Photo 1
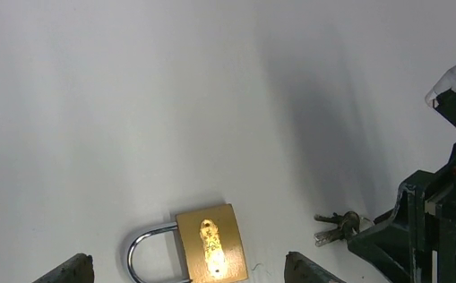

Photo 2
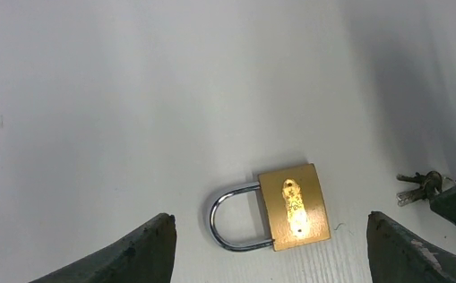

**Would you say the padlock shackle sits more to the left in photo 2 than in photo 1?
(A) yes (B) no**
(B) no

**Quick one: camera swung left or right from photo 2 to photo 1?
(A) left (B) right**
(B) right

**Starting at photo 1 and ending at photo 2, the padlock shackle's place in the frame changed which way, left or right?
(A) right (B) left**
(A) right

